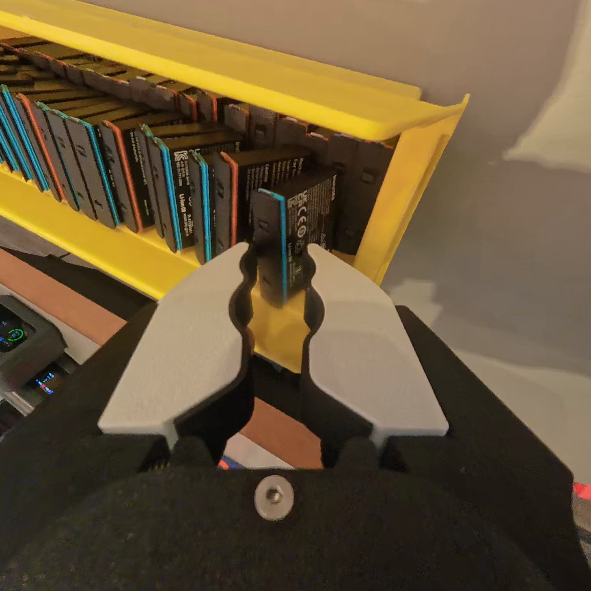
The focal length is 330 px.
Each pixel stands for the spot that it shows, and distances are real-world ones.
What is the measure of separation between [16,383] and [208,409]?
33.6 centimetres

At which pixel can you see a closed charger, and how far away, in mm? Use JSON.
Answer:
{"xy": [2, 340], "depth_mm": 284}

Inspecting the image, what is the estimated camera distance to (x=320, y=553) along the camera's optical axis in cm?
4.7

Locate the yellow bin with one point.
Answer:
(185, 51)

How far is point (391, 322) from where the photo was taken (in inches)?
3.55

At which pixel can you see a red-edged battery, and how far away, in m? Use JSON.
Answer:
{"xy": [227, 207], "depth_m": 0.130}

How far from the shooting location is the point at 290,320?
152 mm

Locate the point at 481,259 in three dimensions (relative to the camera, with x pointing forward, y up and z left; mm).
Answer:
(185, 21, -102)

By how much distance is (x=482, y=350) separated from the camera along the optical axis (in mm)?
224

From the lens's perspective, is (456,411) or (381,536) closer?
(381,536)

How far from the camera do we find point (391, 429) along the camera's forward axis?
2.60 inches

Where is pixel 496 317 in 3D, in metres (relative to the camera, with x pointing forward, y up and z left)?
(0.204, -0.012, -0.119)

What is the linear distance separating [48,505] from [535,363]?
24.6cm

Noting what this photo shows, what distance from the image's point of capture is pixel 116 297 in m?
0.35

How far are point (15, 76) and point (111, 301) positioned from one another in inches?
8.73

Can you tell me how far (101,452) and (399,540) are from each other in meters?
0.05

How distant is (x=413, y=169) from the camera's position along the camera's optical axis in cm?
11.9

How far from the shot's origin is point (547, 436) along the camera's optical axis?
247 mm

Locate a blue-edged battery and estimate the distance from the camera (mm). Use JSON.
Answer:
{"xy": [284, 241], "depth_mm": 126}

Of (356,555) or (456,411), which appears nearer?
(356,555)
